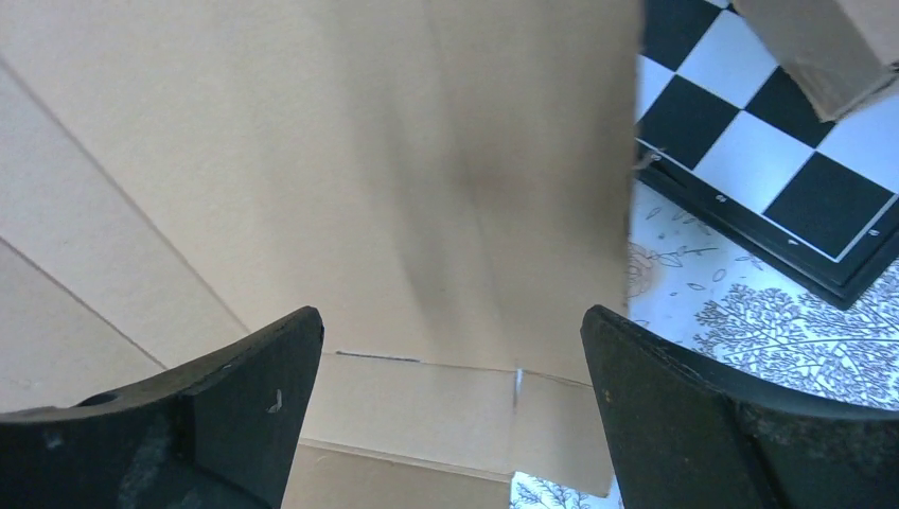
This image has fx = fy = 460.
how far is the hand from the cardboard located at (828, 37) at the finger tips
I need it in mm.
178
How should I move, left or right, to get my gripper in line with the checkered board located at (785, 177)?
right
Does the TCP fall short of the checkered board located at (785, 177) after 32 mm along its heading? (Y/N)
Y
